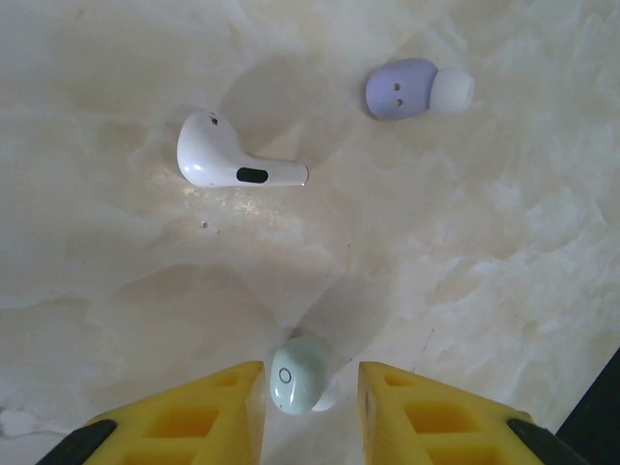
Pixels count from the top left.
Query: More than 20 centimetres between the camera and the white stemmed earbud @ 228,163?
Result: nope
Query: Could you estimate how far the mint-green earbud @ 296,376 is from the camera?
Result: 10.4 centimetres
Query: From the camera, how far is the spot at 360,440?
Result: 13.9 centimetres
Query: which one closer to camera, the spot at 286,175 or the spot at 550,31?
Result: the spot at 286,175
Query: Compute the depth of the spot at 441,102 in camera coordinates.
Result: 9.8 centimetres
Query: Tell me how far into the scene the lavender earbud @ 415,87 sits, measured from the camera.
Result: 9.7 centimetres
